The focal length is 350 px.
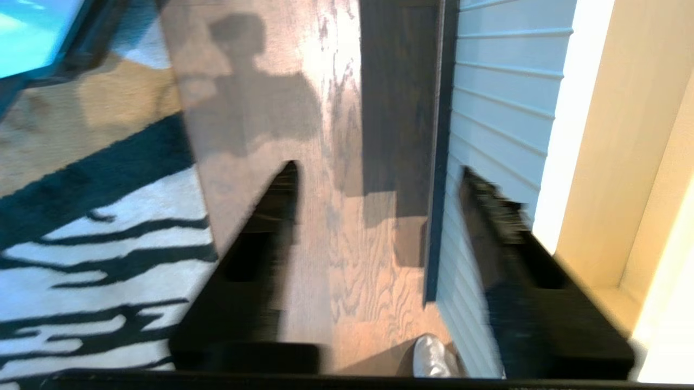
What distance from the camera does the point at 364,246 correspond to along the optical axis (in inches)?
27.79

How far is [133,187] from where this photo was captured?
0.602 meters

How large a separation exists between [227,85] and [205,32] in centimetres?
8.3

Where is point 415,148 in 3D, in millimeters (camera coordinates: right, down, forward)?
(122, -88, 638)

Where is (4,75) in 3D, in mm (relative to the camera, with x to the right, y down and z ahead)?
(-322, -113, 322)

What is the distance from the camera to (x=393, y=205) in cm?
67.7

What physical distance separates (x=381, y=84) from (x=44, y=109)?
0.543m

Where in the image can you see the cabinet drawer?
[499, 81]

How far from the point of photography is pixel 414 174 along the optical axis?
2.155ft

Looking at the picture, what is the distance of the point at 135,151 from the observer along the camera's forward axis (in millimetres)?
580

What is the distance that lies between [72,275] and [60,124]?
29.2 cm

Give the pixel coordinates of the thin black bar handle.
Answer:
(437, 162)

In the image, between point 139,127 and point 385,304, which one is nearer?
point 139,127

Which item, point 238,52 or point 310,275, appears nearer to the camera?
point 238,52

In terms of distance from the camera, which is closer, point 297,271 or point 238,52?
point 238,52

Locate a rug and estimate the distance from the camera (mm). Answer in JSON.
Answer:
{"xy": [81, 260], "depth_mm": 644}

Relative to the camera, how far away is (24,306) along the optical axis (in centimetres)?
67.2

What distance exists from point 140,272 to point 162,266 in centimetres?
4.7

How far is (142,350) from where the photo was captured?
29.11 inches

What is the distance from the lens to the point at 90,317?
694mm
